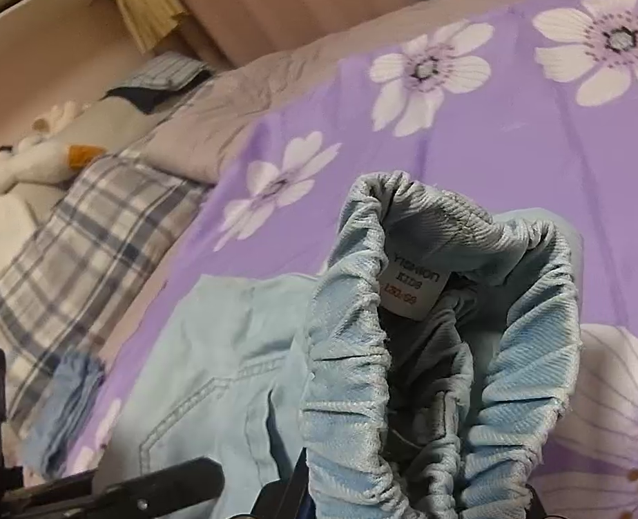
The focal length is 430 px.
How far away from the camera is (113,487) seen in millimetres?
144

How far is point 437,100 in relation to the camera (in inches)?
21.92

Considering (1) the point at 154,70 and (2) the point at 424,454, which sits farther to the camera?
(1) the point at 154,70

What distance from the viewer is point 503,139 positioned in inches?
15.65

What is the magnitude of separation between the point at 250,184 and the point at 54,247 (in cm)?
49.1

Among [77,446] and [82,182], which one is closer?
[77,446]

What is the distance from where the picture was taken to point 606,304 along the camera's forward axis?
191 mm

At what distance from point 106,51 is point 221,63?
0.517m

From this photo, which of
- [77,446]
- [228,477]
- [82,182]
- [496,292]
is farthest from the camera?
[82,182]

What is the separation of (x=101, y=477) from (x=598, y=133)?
0.451 metres

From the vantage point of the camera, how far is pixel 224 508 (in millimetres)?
159

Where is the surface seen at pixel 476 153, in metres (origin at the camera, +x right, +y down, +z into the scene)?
(0.155, -0.114, 0.407)

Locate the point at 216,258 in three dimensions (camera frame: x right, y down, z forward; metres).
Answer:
(-0.165, -0.006, 0.673)

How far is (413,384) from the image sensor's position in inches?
3.78

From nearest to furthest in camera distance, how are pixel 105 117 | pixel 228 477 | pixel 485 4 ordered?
pixel 228 477, pixel 485 4, pixel 105 117

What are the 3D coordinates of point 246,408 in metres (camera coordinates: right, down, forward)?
(-0.033, 0.063, 0.176)

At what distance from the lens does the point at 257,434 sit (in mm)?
158

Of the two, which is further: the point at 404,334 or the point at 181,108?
the point at 181,108

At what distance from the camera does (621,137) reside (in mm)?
288

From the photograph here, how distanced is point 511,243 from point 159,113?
1450mm

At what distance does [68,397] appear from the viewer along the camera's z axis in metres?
0.604

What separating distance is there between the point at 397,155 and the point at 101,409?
0.555m

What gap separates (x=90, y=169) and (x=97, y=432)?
29.28 inches
